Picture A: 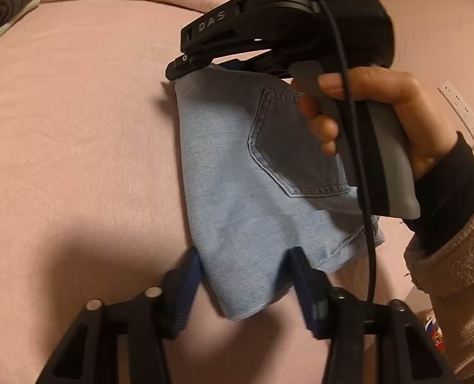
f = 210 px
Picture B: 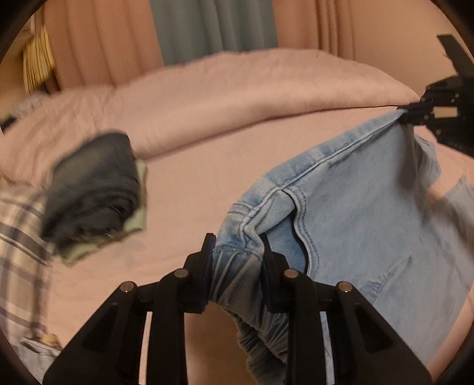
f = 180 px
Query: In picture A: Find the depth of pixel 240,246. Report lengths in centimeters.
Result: 13.6 centimetres
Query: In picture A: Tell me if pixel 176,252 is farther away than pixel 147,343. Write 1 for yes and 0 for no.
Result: 1
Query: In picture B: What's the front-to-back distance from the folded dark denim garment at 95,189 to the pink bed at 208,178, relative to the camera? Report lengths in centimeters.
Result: 9.3 centimetres
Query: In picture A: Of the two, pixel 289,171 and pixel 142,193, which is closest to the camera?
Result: pixel 142,193
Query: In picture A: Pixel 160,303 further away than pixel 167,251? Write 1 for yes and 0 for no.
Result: 0
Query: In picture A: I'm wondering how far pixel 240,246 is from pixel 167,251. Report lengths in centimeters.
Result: 5.2 centimetres
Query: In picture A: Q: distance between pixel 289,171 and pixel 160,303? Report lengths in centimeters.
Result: 14.8 centimetres
